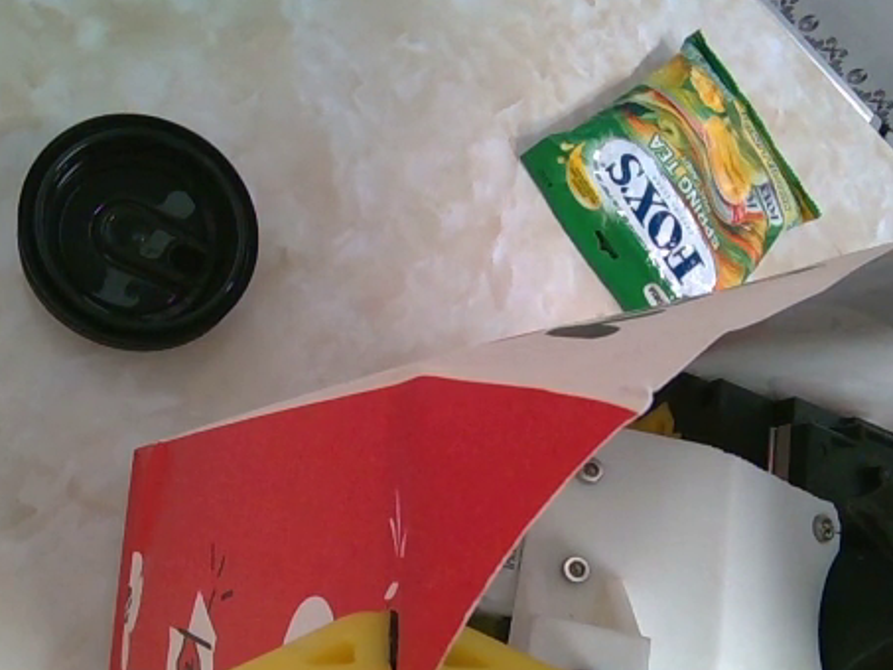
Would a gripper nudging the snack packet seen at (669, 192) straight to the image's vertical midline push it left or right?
Left.
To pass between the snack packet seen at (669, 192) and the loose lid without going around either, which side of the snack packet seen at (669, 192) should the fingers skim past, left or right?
Left.
